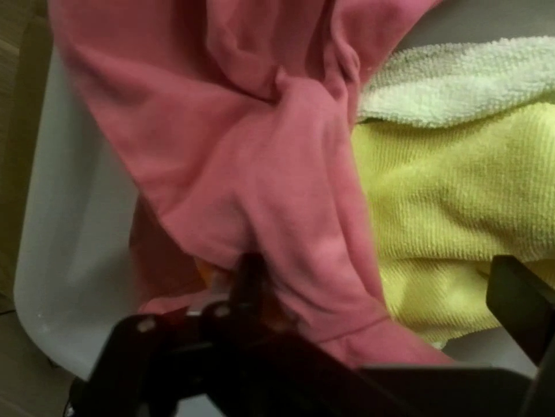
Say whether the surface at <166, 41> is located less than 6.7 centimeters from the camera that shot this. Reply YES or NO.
NO
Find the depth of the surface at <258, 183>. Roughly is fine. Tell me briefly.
Maybe 14 centimeters.
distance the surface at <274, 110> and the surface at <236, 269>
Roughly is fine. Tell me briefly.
Looks like 6 centimeters.
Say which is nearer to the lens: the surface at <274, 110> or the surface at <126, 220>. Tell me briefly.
It's the surface at <274, 110>.
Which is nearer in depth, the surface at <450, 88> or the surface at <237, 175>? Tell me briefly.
It's the surface at <237, 175>.
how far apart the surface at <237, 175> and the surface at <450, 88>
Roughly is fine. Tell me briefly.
Close to 10 centimeters.
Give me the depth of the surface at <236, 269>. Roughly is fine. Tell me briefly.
Estimated at 15 centimeters.
